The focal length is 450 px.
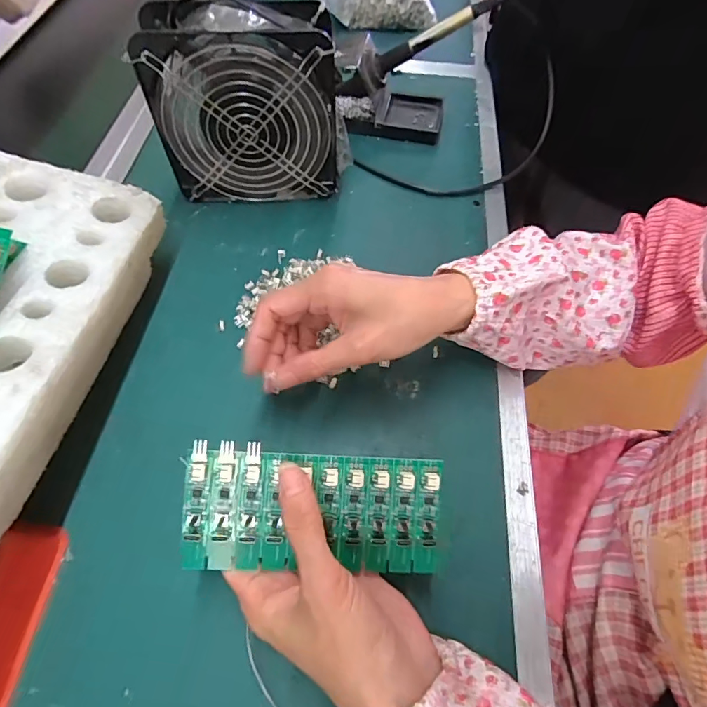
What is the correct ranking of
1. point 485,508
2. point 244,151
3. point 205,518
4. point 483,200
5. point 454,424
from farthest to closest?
point 483,200, point 244,151, point 454,424, point 485,508, point 205,518

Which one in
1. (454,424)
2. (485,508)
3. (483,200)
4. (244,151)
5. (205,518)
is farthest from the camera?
(483,200)

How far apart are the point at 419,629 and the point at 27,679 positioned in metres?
0.218

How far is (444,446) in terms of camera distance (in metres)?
0.325

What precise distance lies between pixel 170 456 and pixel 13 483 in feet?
0.323

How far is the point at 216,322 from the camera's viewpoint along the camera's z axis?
36.7 centimetres

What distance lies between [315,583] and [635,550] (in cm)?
22.0

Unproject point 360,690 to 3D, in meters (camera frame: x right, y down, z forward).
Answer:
(0.003, 0.149, 0.197)

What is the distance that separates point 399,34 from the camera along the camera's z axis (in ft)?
2.074

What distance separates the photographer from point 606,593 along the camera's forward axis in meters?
0.337

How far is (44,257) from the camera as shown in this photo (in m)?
0.299

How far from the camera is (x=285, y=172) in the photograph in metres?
0.414

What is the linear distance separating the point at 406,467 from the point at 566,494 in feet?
0.839

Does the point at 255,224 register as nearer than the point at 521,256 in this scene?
No

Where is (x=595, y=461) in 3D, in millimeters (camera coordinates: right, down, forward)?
(230, 103, 424)

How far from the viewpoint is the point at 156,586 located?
0.924 ft

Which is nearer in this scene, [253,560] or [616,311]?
[253,560]

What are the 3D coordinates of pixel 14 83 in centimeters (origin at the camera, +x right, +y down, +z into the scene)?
(-44.5, -35.4, 58.5)

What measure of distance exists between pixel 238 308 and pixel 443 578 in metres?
0.254

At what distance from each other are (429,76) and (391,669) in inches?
24.27

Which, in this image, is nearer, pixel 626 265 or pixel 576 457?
pixel 626 265

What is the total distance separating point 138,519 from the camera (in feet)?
0.982

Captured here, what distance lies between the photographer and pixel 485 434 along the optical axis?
0.330 metres
